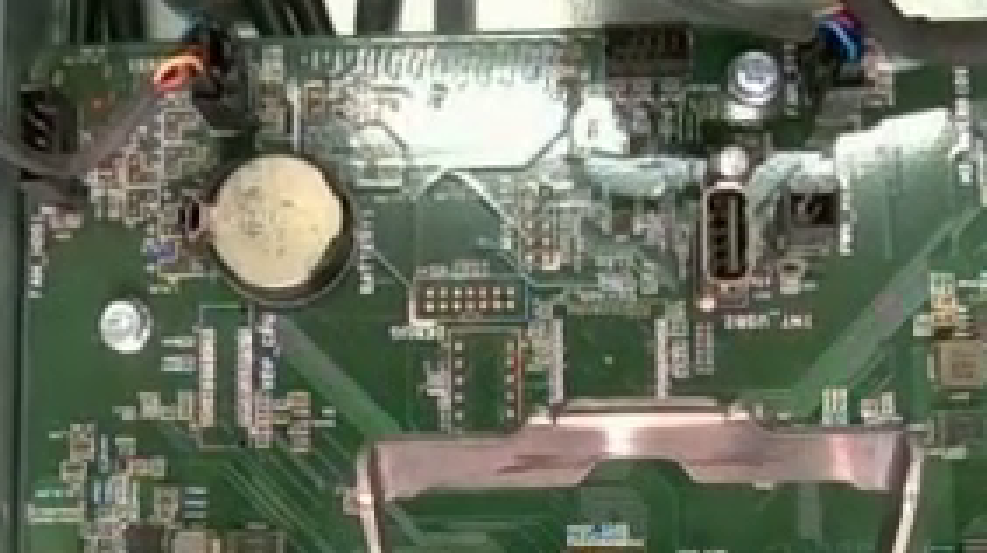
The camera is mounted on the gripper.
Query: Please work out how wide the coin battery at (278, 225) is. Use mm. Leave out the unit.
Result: 21
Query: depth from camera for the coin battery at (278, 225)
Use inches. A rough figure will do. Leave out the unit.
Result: 8
